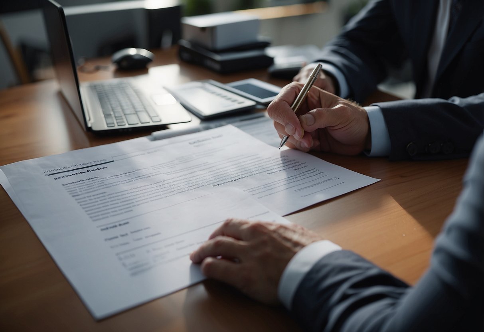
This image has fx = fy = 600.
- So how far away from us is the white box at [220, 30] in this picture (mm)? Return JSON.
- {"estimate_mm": 1219}
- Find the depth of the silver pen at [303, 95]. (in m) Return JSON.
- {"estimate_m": 0.848}
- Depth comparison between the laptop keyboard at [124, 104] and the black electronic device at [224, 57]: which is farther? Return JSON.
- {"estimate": "black electronic device"}
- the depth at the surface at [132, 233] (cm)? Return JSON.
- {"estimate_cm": 69.3}
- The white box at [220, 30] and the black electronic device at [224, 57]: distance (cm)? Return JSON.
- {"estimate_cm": 6.0}
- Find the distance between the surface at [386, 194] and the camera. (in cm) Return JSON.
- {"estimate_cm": 76.1}
